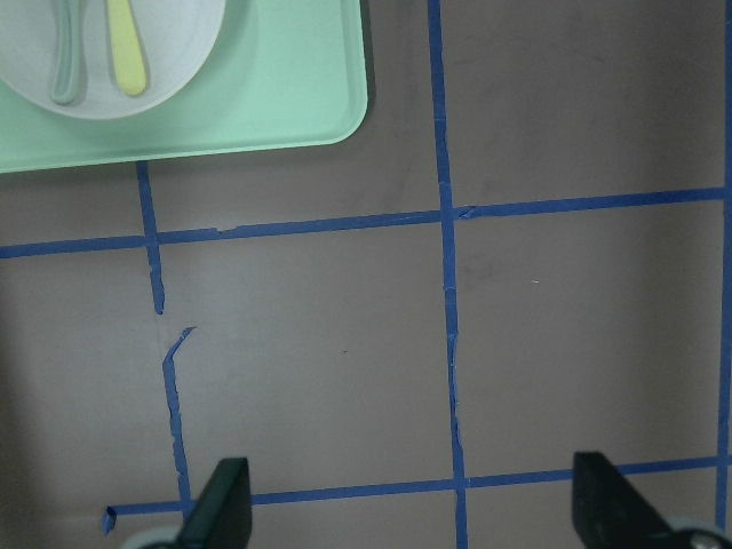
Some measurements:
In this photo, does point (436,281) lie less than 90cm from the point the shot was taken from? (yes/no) yes
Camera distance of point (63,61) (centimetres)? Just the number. 40.6
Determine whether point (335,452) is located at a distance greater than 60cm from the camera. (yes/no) no
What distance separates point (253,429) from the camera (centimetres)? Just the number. 46.4
